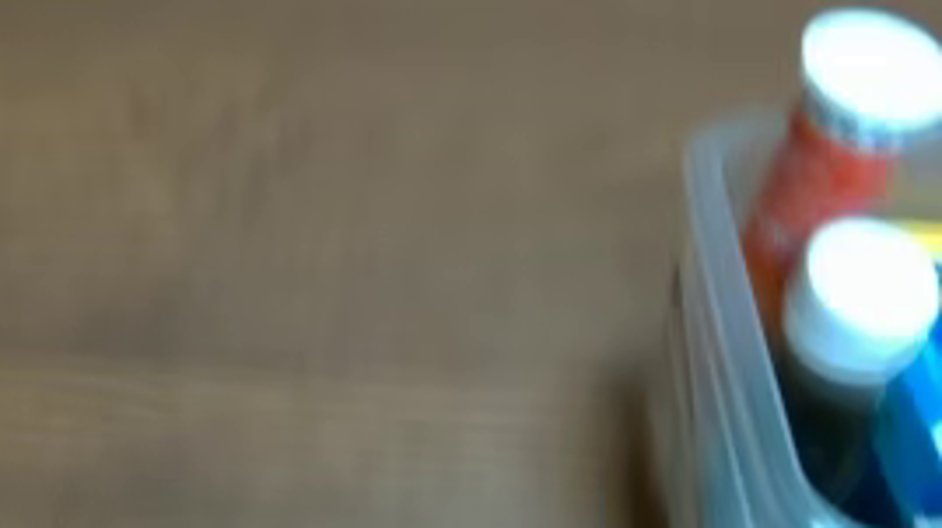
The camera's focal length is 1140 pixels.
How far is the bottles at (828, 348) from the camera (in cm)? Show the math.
Real size ≈ 2.5 cm
Endpoints: (784, 328), (892, 377)
Size in pixels = √((892 - 784)² + (377 - 328)²) = 119 px
Distance from the camera = focal length × real size / size in pixels = 1140 × 2.5 / 119 = 23.9 cm
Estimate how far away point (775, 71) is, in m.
0.472
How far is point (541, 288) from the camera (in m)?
0.387
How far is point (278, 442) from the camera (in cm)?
34.1
